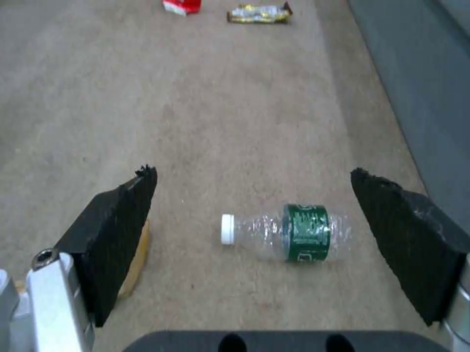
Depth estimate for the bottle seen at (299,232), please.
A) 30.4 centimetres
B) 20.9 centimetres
A
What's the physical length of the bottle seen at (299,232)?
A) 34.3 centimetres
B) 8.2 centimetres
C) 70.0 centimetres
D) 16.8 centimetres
D
